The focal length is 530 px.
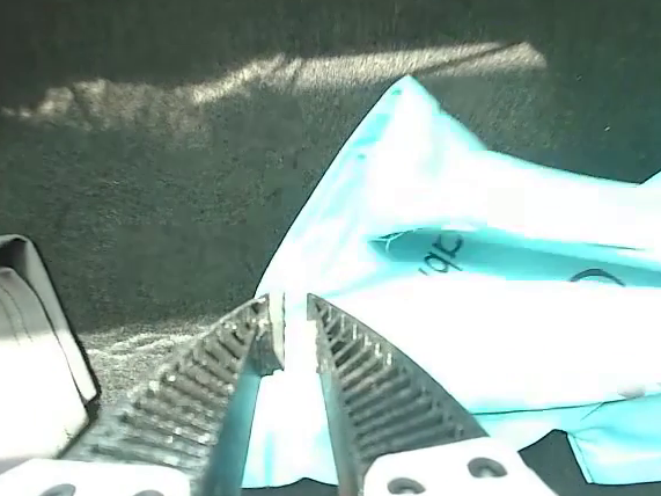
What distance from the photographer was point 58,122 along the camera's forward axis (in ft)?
0.773

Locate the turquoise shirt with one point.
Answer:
(490, 314)

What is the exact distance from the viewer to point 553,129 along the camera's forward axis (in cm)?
24.2

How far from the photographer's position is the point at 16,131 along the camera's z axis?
0.235 metres

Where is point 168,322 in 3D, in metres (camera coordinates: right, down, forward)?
(-0.074, 0.034, 0.243)

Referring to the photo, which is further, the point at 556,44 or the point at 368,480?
the point at 556,44

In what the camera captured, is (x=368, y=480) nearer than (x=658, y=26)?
Yes

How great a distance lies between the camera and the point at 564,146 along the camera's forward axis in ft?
0.795

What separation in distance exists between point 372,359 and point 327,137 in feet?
0.497

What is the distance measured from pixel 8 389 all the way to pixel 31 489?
0.189m

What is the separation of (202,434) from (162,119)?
183mm

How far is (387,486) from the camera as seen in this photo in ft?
0.247

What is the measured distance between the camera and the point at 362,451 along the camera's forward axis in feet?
0.281

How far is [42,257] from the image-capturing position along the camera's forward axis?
238mm

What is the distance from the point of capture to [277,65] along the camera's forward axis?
0.237 m

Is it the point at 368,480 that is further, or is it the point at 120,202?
the point at 120,202

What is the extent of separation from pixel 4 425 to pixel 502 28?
0.921 feet

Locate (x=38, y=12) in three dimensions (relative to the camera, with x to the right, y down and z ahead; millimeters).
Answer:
(-131, -105, 233)
